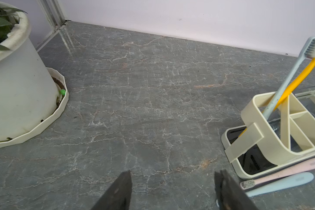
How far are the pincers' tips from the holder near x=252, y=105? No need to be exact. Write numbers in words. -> Fifteen centimetres
